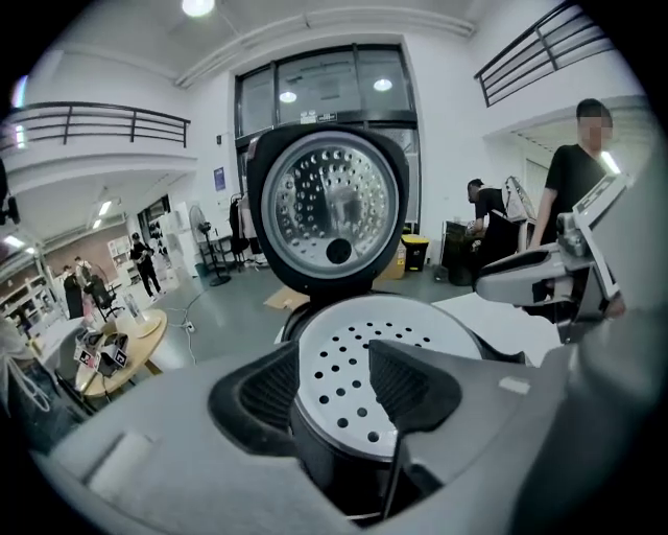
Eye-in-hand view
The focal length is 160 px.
Distance between the tray at (418,324) and the surface at (400,250) please
Give it in cm. Tell me briefly. I'd say 201 cm.
Distance between the surface at (426,189) and the surface at (301,282) please
Give it in cm. Tell me briefly. I'd say 282 cm.
Distance between the surface at (221,250) and the surface at (395,139) please
Give it in cm. Tell me briefly. I'd say 375 cm.
